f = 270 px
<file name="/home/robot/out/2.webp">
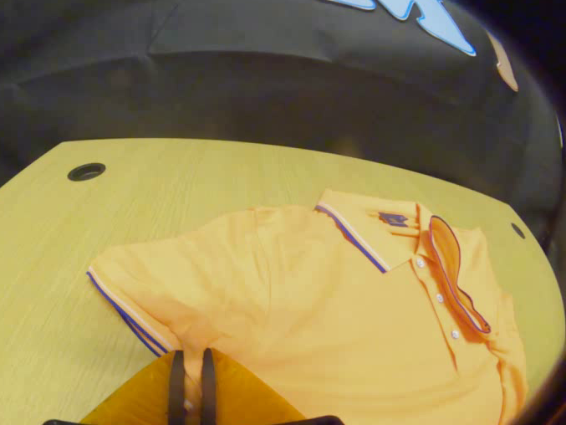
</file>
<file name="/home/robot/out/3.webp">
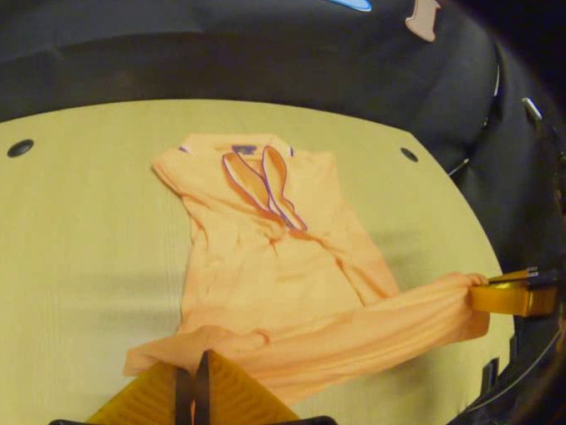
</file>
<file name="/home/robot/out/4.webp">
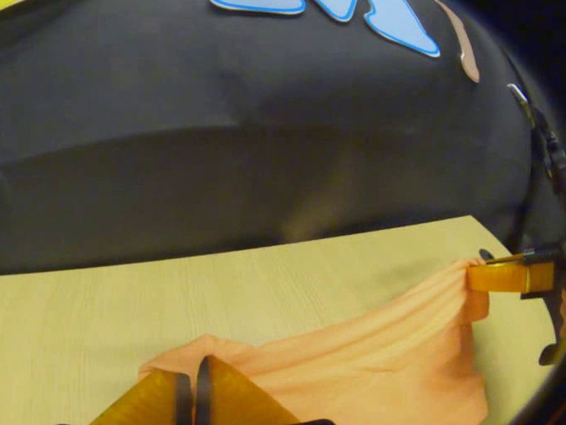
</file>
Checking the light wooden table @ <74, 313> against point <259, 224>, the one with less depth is the light wooden table @ <74, 313>.
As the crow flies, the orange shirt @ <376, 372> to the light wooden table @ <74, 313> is 342 millimetres.
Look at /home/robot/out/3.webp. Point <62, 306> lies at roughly 185 millimetres from the camera.
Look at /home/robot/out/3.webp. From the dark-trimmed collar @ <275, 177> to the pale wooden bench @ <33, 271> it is 348 millimetres.
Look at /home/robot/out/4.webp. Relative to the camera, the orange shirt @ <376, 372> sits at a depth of 216 millimetres.
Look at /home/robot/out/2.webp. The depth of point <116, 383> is 105 millimetres.
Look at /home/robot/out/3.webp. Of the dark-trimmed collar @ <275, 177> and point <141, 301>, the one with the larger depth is the dark-trimmed collar @ <275, 177>.
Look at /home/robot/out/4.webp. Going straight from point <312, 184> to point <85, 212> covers 299 millimetres.
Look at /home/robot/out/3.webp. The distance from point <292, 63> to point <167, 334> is 616 millimetres.
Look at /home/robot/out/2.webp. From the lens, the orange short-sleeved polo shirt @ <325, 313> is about 179 millimetres away.
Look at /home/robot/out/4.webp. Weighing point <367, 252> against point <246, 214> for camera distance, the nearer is point <246, 214>.
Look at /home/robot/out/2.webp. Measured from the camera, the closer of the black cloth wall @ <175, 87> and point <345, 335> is point <345, 335>.
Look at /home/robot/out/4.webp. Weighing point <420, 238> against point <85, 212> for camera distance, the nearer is point <85, 212>.
